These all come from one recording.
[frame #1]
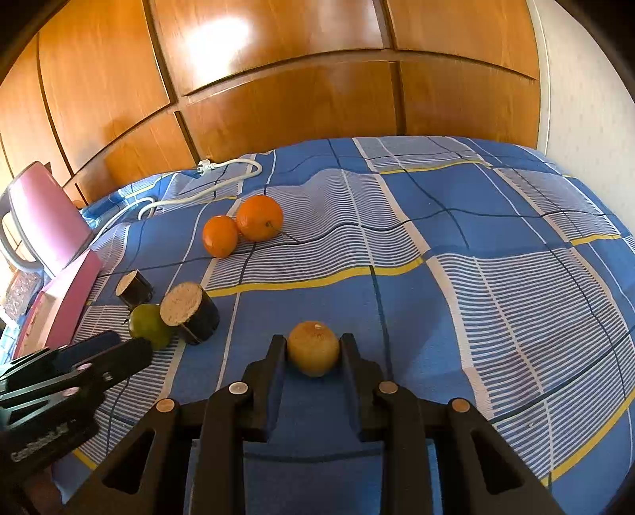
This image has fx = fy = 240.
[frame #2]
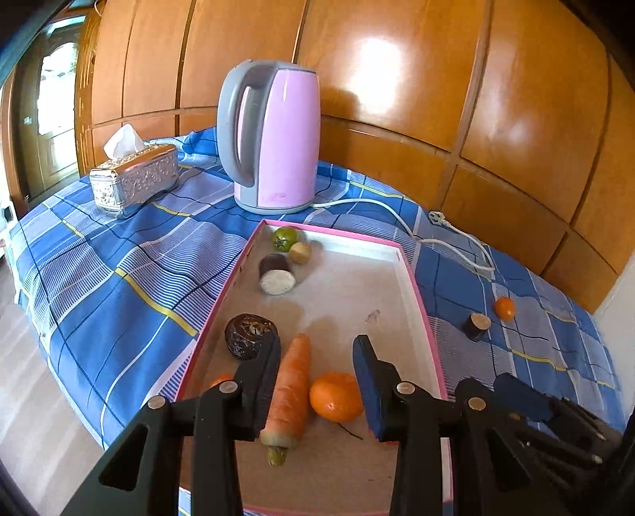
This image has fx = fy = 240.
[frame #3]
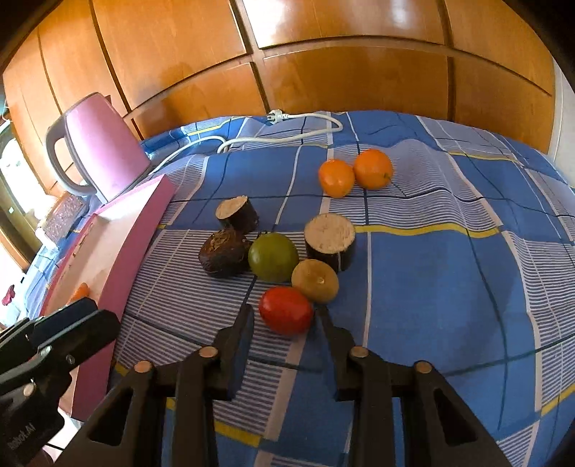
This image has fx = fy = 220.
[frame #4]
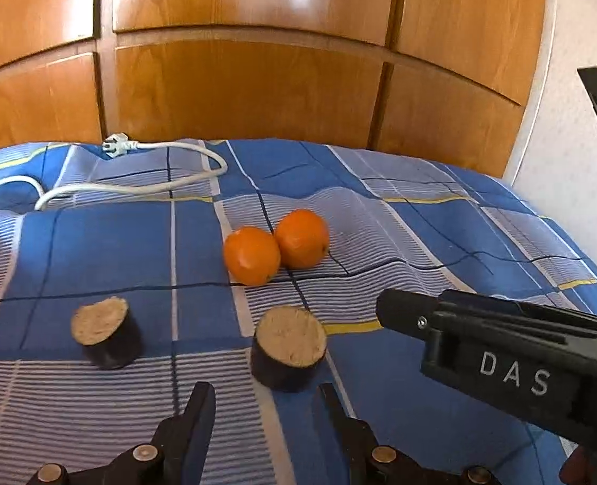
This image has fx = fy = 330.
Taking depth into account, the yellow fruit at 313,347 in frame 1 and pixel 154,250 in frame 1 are two hundred thirty-one millimetres apart.
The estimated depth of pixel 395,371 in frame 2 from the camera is eighty-seven millimetres.
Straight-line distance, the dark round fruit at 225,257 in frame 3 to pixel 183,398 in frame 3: one hundred nine millimetres.
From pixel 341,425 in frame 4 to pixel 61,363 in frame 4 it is one hundred forty-three millimetres.
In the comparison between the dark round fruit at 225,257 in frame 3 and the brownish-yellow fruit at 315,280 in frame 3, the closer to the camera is the brownish-yellow fruit.
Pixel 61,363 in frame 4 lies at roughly one hundred twenty-seven millimetres from the camera.
